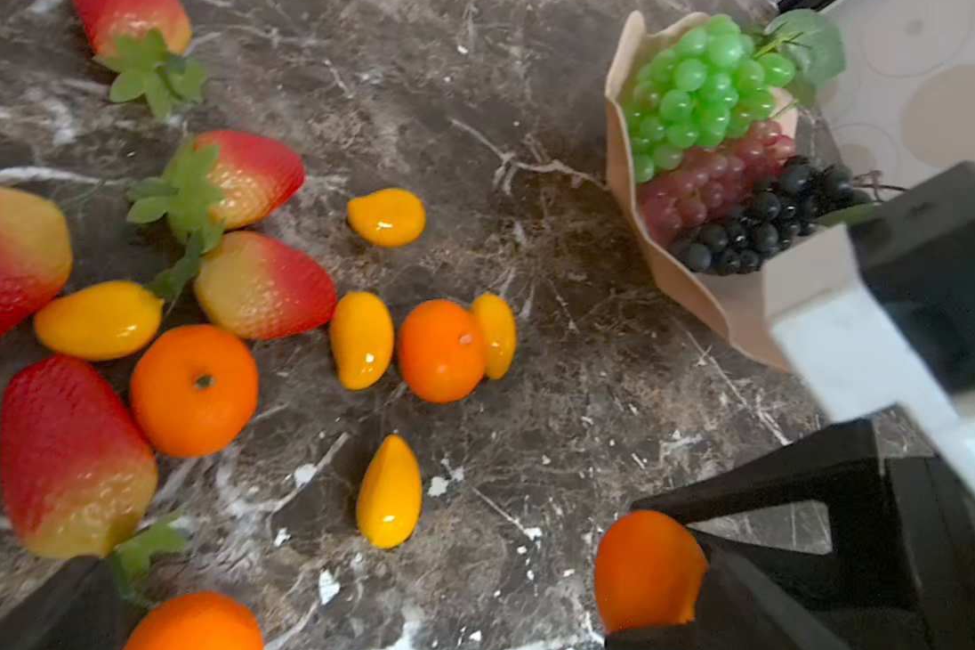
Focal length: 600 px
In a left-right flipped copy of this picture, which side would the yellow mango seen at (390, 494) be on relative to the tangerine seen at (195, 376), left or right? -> left
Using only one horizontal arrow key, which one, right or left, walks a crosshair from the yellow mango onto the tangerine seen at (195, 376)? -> left
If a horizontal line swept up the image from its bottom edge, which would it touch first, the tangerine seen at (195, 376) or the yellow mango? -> the yellow mango
